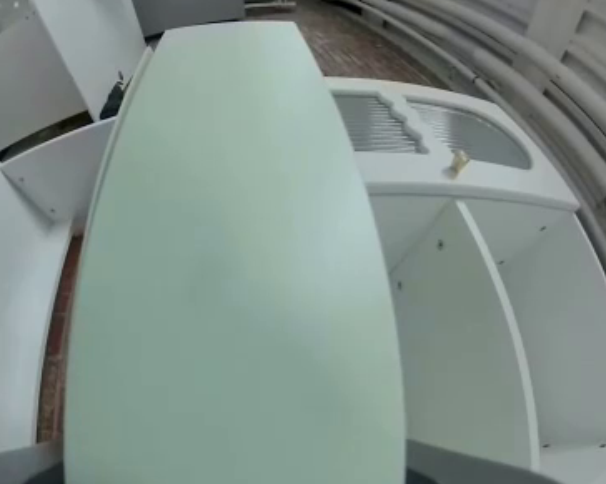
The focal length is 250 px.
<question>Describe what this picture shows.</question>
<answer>A wide-angle view shows a large pale green panel held in front of the camera, with white furniture pieces, a brick-patterned floor and pipes along a wall around it.</answer>
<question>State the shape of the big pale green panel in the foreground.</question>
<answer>A long, flat rectangle</answer>
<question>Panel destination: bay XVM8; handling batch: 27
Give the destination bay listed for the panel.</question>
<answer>Bay XVM8</answer>
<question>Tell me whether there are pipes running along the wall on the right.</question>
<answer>Yes, there are.</answer>
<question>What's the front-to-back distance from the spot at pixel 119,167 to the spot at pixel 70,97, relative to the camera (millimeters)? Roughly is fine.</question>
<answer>622 millimeters</answer>
